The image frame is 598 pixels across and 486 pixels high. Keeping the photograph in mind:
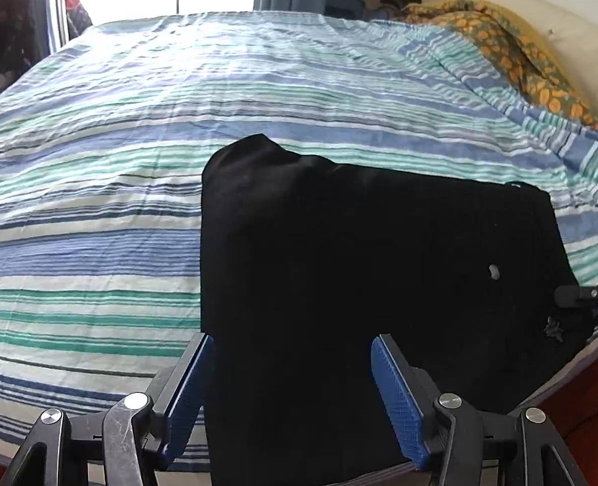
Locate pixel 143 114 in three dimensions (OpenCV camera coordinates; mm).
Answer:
(-236, -201, 408)

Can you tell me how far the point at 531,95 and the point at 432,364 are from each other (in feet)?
3.17

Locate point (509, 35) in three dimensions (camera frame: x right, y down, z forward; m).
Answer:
(0.768, -0.765, 0.745)

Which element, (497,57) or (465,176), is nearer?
(465,176)

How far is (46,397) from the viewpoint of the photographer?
132 mm

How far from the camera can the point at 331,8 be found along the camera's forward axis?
1870 millimetres

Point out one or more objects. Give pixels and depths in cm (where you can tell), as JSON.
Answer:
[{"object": "crumpled orange-and-yellow patterned blanket", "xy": [511, 47], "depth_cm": 74.8}, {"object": "small pale button", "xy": [492, 271]}, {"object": "black fabric pants", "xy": [345, 278], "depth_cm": 21.1}]

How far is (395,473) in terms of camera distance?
0.14 m

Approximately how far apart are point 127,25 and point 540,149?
1670 millimetres

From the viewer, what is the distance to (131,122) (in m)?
0.38

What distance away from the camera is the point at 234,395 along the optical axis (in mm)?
159

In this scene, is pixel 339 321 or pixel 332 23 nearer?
pixel 339 321

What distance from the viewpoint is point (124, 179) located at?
27.2 centimetres

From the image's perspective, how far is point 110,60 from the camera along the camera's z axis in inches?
26.78

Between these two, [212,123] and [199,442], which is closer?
[199,442]

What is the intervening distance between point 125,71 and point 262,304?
2.386 ft

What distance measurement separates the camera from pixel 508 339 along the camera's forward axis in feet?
0.64

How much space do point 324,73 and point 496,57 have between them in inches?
26.96
